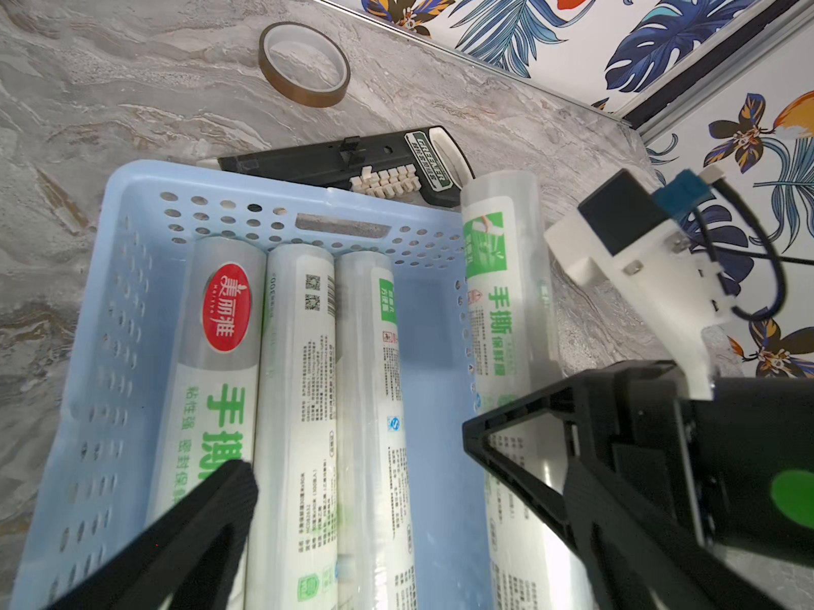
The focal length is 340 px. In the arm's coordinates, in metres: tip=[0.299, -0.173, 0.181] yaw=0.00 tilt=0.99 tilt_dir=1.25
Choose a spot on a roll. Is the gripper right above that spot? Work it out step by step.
Roll: at (291, 566)
Where the gripper would land: (313, 474)
Gap right in the picture ≈ -0.006 m
Gap up in the picture ≈ -0.042 m
Picture right, in the arm's axes = (cos(yaw), sin(yaw)) = (cos(0.00), sin(0.00)) = (1.000, 0.000)
Picture up, in the arm's axes = (-sin(yaw), cos(yaw)) = (0.000, 1.000)
Move = gap right × picture right + gap up × picture up = -0.006 × (1.000, 0.000) + (-0.042) × (0.000, 1.000) = (-0.006, -0.042) m
New position = tip + move = (0.299, -0.173) + (-0.006, -0.042) = (0.293, -0.215) m
Length of the move = √((-0.006)² + (-0.042)²) = 0.042 m
Lined up (within 0.02 m)? 0.042 ≥ 0.02, so no
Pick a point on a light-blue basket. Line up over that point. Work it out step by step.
Light-blue basket: at (169, 204)
Where the gripper would land: (313, 474)
Gap right in the picture ≈ -0.103 m
Gap up in the picture ≈ 0.130 m
Picture right, in the arm's axes = (cos(yaw), sin(yaw)) = (cos(0.00), sin(0.00)) = (1.000, 0.000)
Picture up, in the arm's axes = (-sin(yaw), cos(yaw)) = (0.000, 1.000)
Move = gap right × picture right + gap up × picture up = -0.103 × (1.000, 0.000) + 0.130 × (0.000, 1.000) = (-0.103, 0.130) m
New position = tip + move = (0.299, -0.173) + (-0.103, 0.130) = (0.196, -0.043) m
Length of the move = √((-0.103)² + 0.130²) = 0.166 m
Already lined up (within 0.02 m)? 0.166 ≥ 0.02, so no
